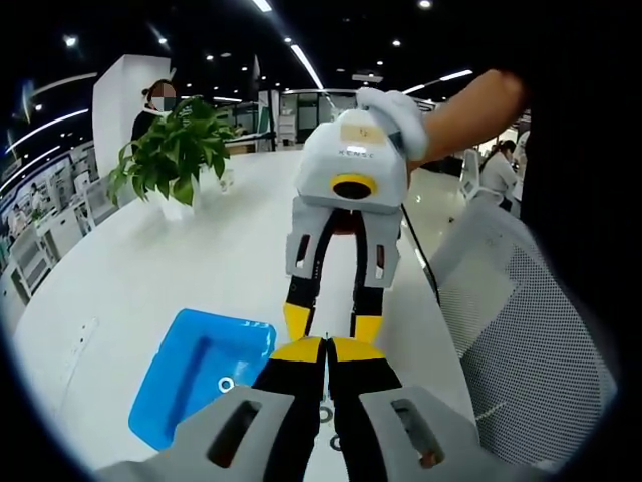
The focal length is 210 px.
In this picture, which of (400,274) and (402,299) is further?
(400,274)

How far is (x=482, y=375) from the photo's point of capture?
178 millimetres

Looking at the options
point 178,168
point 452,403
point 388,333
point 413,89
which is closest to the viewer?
point 452,403

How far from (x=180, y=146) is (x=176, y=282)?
1.001 ft

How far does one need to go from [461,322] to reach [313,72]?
5.68m

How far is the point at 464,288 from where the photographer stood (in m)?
0.28

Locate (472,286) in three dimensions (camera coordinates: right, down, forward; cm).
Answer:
(22.6, 6.8, 26.5)

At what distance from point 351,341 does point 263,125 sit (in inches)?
77.21

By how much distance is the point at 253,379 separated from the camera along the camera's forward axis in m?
0.19

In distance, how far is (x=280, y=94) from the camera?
4838 millimetres

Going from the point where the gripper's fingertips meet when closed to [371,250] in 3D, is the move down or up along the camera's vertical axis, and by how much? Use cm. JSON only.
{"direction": "up", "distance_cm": 5.2}

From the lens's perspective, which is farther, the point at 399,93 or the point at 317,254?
the point at 317,254

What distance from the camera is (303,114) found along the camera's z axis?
5210 mm

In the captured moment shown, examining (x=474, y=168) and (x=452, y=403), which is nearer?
(x=452, y=403)

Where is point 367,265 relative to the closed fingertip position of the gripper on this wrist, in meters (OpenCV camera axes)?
(0.029, -0.041, 0.044)

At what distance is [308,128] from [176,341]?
20.405 feet

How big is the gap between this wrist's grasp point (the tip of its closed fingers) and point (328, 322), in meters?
0.15

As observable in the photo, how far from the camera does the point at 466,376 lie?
199 mm

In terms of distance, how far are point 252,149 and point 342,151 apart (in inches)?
124.07

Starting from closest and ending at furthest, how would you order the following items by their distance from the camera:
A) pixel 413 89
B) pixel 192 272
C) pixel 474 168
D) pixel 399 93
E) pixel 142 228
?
pixel 399 93 < pixel 192 272 < pixel 142 228 < pixel 474 168 < pixel 413 89

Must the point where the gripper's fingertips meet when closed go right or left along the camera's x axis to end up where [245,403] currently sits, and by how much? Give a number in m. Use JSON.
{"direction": "left", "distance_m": 0.029}

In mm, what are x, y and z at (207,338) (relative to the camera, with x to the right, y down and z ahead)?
(-149, 121, 218)

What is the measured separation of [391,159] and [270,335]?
183 mm

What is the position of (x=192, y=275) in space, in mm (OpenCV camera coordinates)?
(-242, 60, 328)

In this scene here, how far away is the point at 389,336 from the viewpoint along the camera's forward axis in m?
0.24

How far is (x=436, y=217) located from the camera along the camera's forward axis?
2396 millimetres

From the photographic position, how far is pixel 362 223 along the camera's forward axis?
0.538ft
